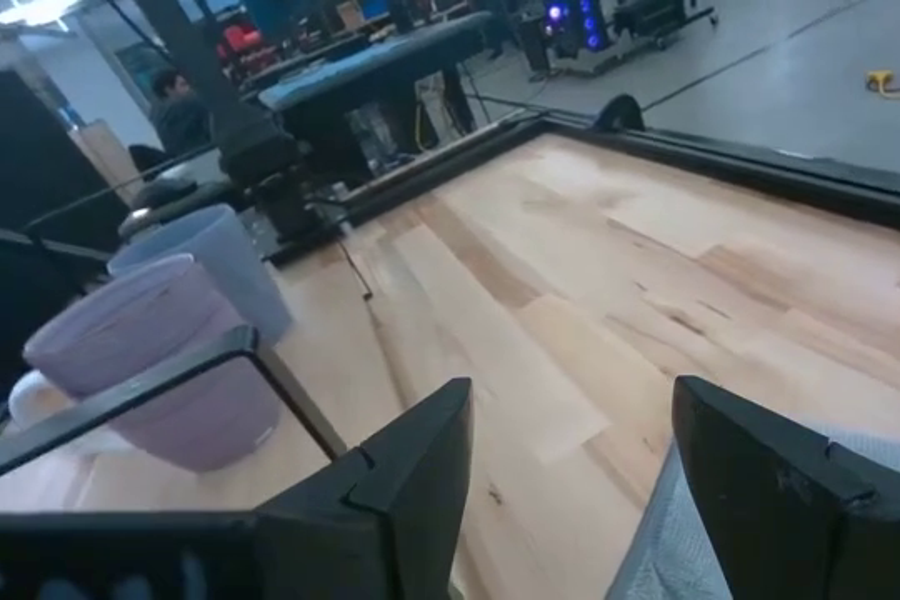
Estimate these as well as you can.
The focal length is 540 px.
Distance from the claw tips to the ribbed lavender mug near x=159, y=310 is estimated at 0.240 meters.
Relative to the gripper's fingertips, the grey cloth near x=670, y=569 is positioned 0.048 meters to the right, 0.116 meters down and 0.065 meters forward.
